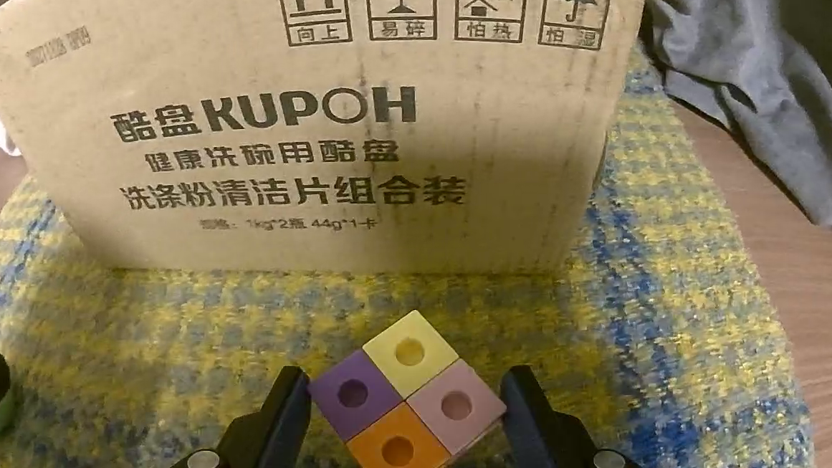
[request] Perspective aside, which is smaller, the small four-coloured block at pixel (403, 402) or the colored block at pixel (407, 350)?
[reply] colored block
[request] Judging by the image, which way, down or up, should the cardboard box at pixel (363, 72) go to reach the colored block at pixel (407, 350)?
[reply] down
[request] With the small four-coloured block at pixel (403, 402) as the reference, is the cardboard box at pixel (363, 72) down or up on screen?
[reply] up
